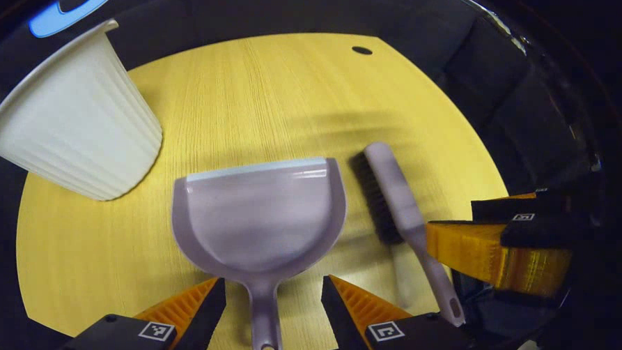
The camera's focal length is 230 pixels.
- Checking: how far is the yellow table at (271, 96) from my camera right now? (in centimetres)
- 34.5 centimeters.
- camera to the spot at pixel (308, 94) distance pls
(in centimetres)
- 35.5 centimeters.
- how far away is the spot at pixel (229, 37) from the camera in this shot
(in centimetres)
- 45.6 centimeters.
